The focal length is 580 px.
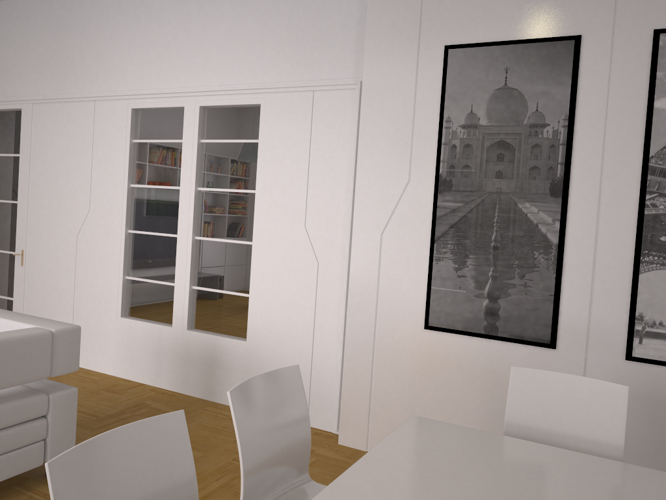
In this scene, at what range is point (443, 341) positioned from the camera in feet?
11.8

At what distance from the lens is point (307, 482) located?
2361mm

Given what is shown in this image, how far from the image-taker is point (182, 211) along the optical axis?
15.7 feet

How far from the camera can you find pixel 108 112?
203 inches

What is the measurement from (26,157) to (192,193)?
6.98 ft

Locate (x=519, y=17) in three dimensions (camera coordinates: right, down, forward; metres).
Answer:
(1.10, -1.30, 3.39)

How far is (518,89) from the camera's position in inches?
133

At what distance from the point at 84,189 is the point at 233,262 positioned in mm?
1773

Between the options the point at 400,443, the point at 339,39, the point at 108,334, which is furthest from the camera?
the point at 108,334

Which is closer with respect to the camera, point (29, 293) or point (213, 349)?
point (213, 349)

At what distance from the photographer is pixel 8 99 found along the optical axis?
575cm

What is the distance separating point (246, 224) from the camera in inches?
179

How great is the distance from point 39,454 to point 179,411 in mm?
1789

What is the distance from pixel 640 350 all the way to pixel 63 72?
527 cm

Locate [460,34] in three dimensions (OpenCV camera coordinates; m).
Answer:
(0.78, -1.25, 3.55)

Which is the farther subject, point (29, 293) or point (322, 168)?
point (29, 293)

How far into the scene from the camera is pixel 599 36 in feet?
10.5

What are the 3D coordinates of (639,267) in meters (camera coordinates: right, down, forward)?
(1.65, 0.16, 3.11)

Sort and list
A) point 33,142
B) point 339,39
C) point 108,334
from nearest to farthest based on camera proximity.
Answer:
point 339,39 → point 108,334 → point 33,142

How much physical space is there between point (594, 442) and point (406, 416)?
4.90 ft

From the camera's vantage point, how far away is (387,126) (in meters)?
3.77

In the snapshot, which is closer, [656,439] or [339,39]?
[656,439]

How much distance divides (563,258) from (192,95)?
3.11m
